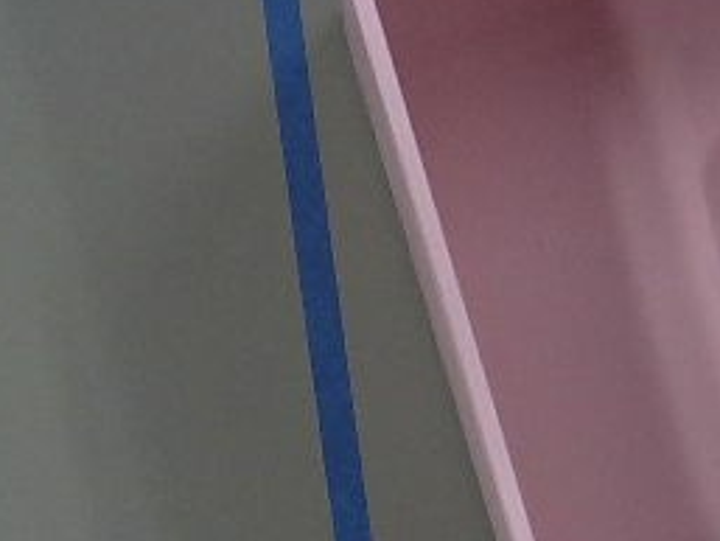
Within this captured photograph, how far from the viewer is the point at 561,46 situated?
364mm

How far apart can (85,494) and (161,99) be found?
0.111 metres

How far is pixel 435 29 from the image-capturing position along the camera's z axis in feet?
1.187

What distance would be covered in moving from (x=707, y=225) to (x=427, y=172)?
0.247 ft

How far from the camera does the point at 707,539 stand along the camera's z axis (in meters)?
0.357

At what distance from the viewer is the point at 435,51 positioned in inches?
14.22

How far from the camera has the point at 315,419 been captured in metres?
0.354

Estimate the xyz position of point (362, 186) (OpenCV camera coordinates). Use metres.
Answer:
(0.000, -0.023, 0.359)

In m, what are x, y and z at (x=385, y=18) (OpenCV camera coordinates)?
(0.006, -0.068, 0.361)

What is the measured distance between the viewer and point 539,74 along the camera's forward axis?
36.3cm

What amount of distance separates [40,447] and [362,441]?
0.088 metres

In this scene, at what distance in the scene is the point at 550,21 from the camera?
14.33 inches

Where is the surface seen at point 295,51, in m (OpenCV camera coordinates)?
(-0.018, -0.060, 0.361)

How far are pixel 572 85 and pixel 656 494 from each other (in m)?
0.111

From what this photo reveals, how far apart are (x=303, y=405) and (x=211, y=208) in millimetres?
59

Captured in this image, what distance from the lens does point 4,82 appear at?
0.355 meters

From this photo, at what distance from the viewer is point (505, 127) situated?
0.361m

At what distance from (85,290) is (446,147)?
0.106 m
